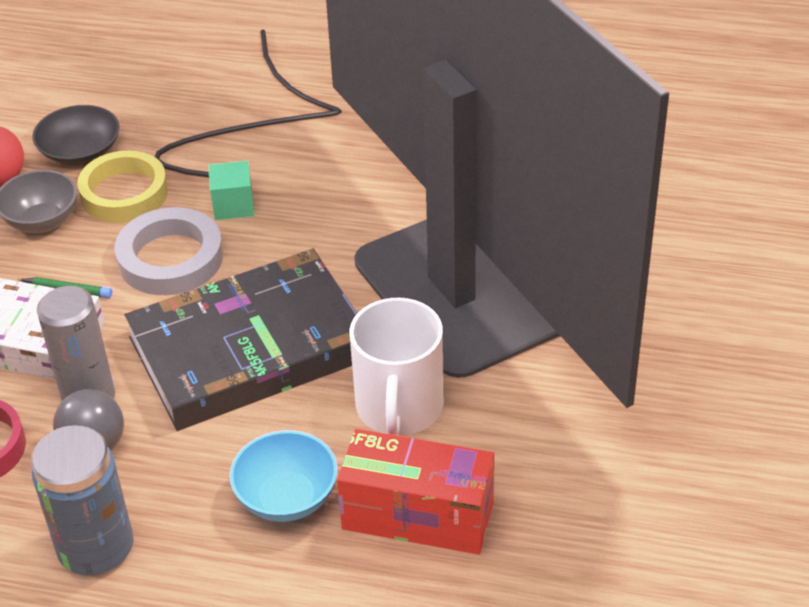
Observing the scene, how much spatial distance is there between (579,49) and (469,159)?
26.2 cm

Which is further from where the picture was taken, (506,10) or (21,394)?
(21,394)

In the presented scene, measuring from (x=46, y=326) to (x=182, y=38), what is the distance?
651mm

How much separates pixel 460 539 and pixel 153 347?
14.87 inches

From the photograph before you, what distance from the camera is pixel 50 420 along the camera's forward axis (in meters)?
1.497

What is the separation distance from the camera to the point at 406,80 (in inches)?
60.34

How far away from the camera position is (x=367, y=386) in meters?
1.435

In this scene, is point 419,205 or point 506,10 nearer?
point 506,10

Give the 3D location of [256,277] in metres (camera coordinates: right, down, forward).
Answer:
(-0.154, -0.027, 1.584)

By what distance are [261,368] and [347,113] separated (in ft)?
1.487

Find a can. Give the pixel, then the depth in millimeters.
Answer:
(74,341), 1422 millimeters

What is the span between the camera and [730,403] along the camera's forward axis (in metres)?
1.486

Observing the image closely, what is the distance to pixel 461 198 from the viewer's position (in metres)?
1.477

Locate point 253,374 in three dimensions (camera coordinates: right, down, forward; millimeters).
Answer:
(-147, 69, 1487)

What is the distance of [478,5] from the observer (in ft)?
4.370

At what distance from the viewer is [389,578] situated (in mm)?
1353

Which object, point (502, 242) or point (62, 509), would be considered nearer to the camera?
point (62, 509)

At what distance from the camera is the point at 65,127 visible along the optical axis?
1812mm

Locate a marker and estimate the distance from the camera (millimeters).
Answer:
[58, 283], 1619 millimeters
